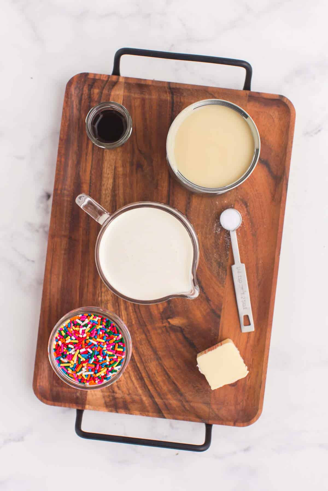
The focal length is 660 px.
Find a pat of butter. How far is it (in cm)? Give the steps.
Pixel: (222, 364)
Opposite edges: (197, 362), (247, 367)
Size in pixels = sqrt((247 - 197)^2 + (367 - 362)^2) = 50 px
Physical size: about 4.2 cm
Depth = focal length * physical size / size in pixels = 660 * 4.2 / 50 = 55.4 cm
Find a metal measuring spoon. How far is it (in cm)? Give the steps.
Pixel: (238, 270)
Opposite edges: (228, 208), (248, 332)
Size in pixels = sqrt((248 - 228)^2 + (332 - 208)^2) = 126 px
Physical size: about 10.9 cm
Depth = focal length * physical size / size in pixels = 660 * 10.9 / 126 = 57.1 cm
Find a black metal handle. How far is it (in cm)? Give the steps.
Pixel: (184, 58)
Opposite edges: (115, 52), (251, 68)
Size in pixels = sqrt((251 - 115)^2 + (68 - 52)^2) = 137 px
Physical size: about 12.1 cm
Depth = focal length * physical size / size in pixels = 660 * 12.1 / 137 = 58.3 cm
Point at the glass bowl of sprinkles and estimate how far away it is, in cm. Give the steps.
Pixel: (90, 348)
Opposite edges: (60, 378), (119, 319)
Size in pixels = sqrt((119 - 60)^2 + (378 - 319)^2) = 83 px
Physical size: about 7.2 cm
Depth = focal length * physical size / size in pixels = 660 * 7.2 / 83 = 57.3 cm
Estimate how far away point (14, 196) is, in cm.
62.1
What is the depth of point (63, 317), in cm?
56.1
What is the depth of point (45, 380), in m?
0.578
